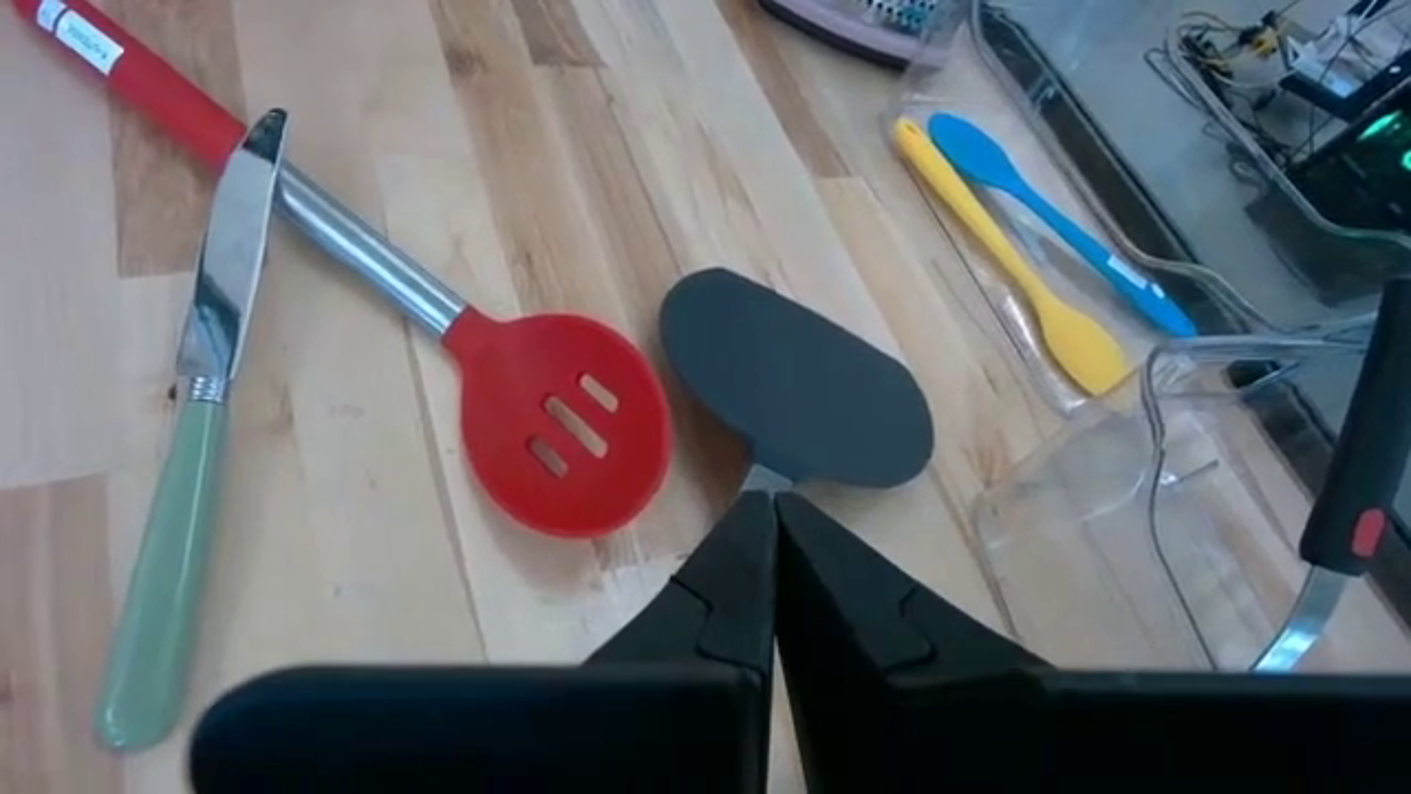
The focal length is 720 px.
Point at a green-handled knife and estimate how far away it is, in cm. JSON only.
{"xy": [155, 638], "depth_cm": 20.0}
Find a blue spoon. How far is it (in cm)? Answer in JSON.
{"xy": [977, 155], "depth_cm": 43.7}
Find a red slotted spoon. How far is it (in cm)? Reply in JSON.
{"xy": [565, 420], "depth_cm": 26.7}
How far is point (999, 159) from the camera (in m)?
0.441
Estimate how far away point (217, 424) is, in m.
0.227
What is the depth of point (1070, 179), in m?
0.484
